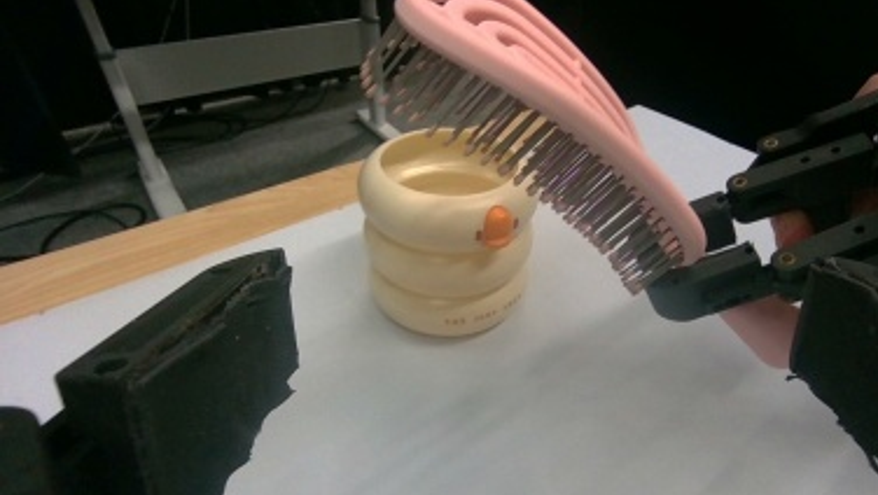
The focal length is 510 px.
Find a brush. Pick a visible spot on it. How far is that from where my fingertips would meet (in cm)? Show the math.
Where the fingertips would meet: at (538, 286), depth ≈ 11.4 cm
Brush: at (472, 68), depth ≈ 10.7 cm
Forward = object depth - fingertip depth = 10.7 - 11.4 = -0.7 cm
Right of the fingertips ≈ -1.4 cm
Down from the fingertips ≈ -4.6 cm
Straight-line distance = √(forward² + right² + down²) = √((-0.7)² + (-1.4)² + (-4.6)²) = 4.9 cm
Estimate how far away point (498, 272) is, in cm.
28.8
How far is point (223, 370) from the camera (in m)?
0.069
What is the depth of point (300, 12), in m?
1.758
